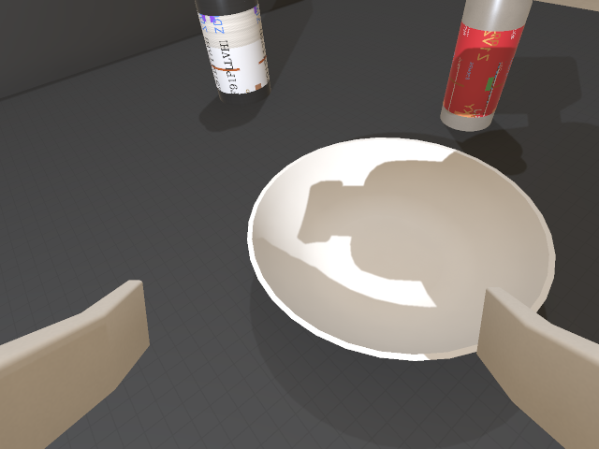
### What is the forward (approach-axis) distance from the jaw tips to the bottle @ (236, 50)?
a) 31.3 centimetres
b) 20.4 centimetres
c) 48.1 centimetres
a

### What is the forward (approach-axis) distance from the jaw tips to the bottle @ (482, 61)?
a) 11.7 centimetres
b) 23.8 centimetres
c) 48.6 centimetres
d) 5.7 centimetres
b

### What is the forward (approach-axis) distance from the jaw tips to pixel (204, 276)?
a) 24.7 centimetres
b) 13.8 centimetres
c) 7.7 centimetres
b

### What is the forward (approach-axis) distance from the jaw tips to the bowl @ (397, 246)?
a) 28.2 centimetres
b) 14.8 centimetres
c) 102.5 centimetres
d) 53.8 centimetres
b

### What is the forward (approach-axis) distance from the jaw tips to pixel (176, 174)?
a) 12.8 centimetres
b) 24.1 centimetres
b

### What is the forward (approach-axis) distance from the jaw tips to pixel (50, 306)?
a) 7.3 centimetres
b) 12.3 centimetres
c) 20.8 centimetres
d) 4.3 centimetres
b

